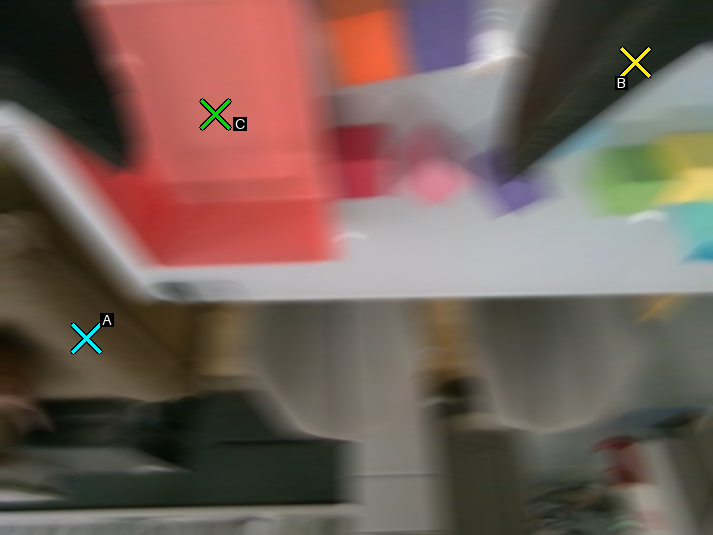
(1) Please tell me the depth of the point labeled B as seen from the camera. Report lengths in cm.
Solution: About 6.4 cm
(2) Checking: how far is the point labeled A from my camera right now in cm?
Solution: About 117.0 cm
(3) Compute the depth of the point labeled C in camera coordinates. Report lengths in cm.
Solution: About 50.2 cm
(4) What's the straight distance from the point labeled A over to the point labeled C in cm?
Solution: About 94.6 cm
